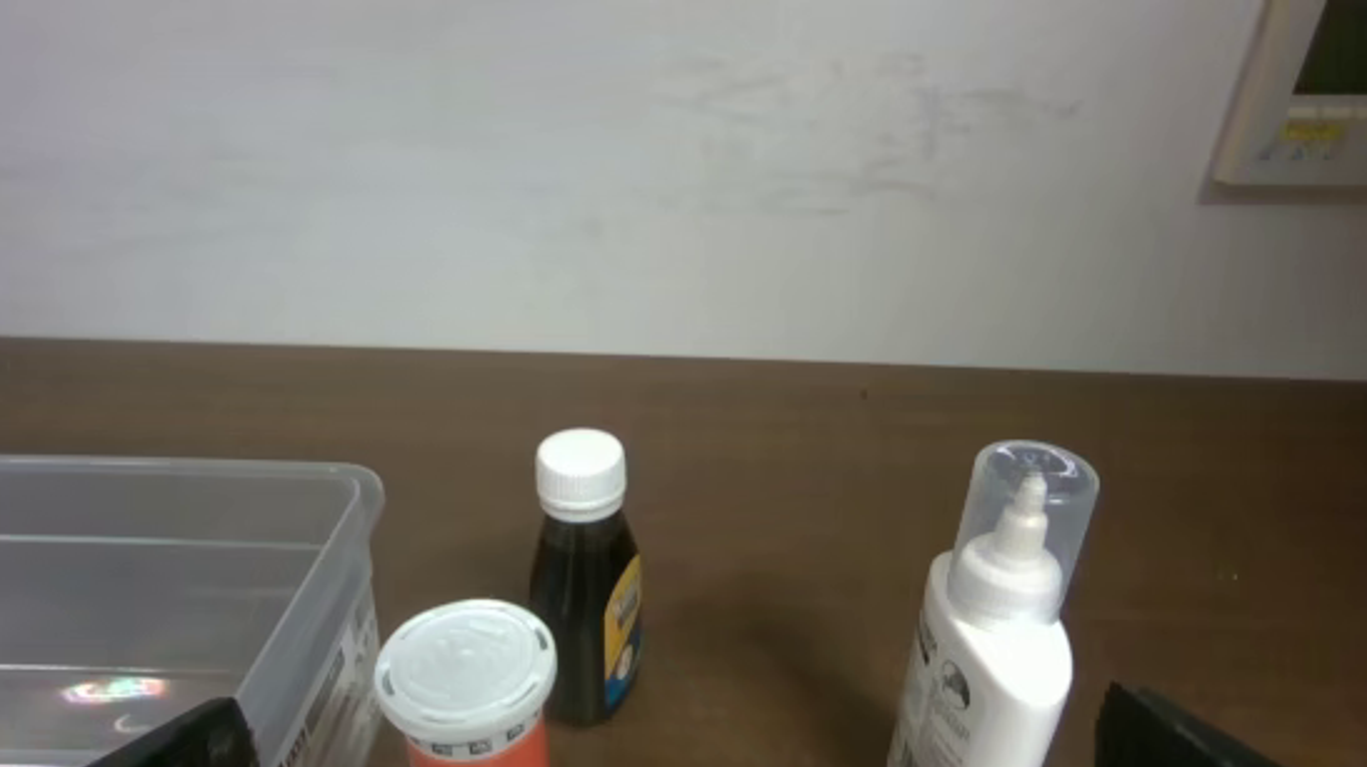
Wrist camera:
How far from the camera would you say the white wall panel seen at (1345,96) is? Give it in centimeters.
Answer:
roughly 48.9 cm
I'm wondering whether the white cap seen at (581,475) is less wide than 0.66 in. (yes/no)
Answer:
no
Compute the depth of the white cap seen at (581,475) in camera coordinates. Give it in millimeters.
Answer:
roughly 261 mm
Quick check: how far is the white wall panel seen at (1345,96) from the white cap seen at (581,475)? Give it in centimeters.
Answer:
roughly 55.0 cm
